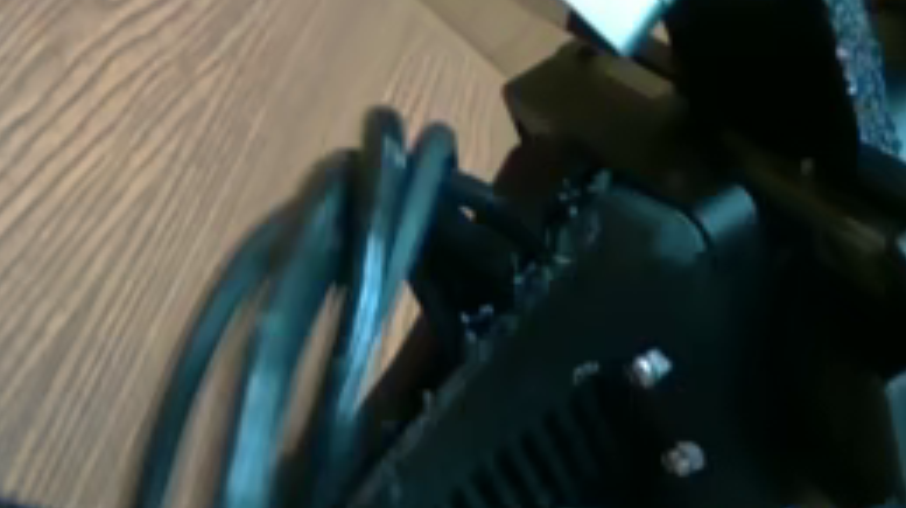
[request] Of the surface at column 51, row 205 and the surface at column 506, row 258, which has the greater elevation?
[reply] the surface at column 506, row 258
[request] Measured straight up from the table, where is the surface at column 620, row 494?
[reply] ~255mm
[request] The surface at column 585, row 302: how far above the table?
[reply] ~277mm
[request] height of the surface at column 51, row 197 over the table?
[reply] ~0mm
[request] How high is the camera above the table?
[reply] ~354mm
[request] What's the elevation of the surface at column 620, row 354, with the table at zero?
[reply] ~274mm
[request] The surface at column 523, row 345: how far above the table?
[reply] ~267mm
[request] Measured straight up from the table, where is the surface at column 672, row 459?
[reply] ~266mm
